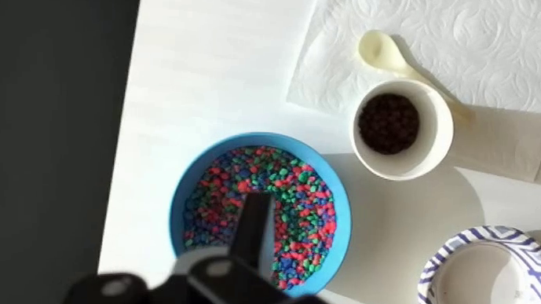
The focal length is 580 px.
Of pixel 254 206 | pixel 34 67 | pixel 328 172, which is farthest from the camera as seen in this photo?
pixel 34 67

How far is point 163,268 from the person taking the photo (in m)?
0.64

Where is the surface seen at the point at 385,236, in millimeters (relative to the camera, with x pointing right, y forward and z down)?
(124, 614, 92)

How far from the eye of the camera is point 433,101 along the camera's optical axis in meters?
0.54

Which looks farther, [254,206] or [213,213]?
[213,213]

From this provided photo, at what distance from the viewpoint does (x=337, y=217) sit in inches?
22.62

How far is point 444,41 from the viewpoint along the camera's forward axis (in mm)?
587

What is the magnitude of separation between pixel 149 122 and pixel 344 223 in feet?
0.76

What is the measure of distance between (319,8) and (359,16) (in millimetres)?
42

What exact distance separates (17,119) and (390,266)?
25.74 inches

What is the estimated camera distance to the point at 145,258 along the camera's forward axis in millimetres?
639

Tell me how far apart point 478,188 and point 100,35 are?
0.63 metres

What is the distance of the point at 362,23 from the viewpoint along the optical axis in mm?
593

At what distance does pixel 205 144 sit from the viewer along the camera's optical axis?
2.036ft

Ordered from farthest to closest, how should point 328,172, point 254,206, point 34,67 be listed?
point 34,67, point 328,172, point 254,206

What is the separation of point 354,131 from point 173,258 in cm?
25.1

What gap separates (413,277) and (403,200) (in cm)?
8.6

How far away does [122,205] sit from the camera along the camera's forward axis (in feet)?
2.08

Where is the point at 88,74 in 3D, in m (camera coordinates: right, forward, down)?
(-0.286, 0.938, -0.123)

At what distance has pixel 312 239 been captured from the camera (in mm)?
586

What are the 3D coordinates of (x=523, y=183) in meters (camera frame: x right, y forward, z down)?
(0.269, 0.595, 0.033)

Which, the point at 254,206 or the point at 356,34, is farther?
the point at 356,34

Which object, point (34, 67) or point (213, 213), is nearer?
point (213, 213)
